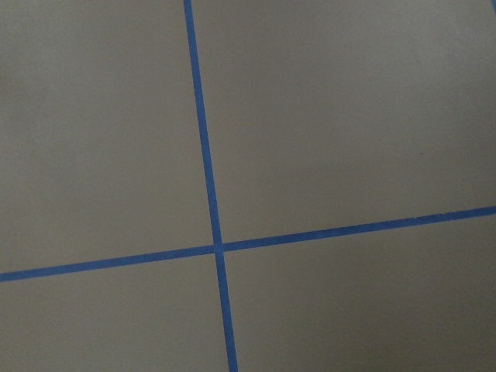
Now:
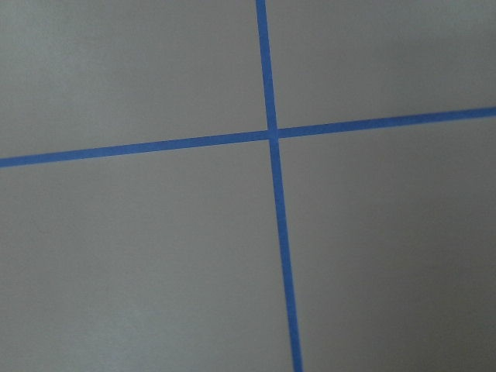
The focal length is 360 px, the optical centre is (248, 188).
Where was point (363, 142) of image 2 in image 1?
[298, 253]
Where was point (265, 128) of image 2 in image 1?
[211, 243]
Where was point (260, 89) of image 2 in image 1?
[206, 208]
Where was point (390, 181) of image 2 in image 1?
[324, 288]
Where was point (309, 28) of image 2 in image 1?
[246, 156]
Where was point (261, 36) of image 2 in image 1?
[206, 163]
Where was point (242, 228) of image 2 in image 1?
[192, 338]
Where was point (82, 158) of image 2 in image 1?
[41, 276]
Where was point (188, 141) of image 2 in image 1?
[141, 257]
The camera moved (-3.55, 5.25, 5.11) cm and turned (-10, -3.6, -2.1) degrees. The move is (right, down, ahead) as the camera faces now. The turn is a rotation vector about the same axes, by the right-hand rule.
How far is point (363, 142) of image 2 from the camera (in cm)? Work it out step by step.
Same point in image 1: (298, 253)
Lens distortion: small
With the camera's turn undone = (298, 253) rotated by (10, 3.6, 2.1) degrees = (319, 192)
Disparity in y = 192 - 142 = 50 px
Pixels from centre = 192 - 188 = 4 px
Depth = (focal length * move down - pixels from centre * move ahead) / disparity = (360 * 5.25 - 4 * 5.11) / 50 = (1890 - 20.44) / 50 = 1869.56 / 50 = 37.4 cm
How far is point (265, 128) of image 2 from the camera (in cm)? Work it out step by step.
Same point in image 1: (211, 243)
Lens distortion: small
With the camera's turn undone = (211, 243) rotated by (10, 3.6, 2.1) degrees = (233, 179)
Disparity in y = 179 - 128 = 51 px
Pixels from centre = 179 - 188 = -9 px
Depth = (focal length * move down - pixels from centre * move ahead) / disparity = (360 * 5.25 - (-9) * 5.11) / 51 = (1890 - (-45.99)) / 51 = 1935.99 / 51 = 38.0 cm
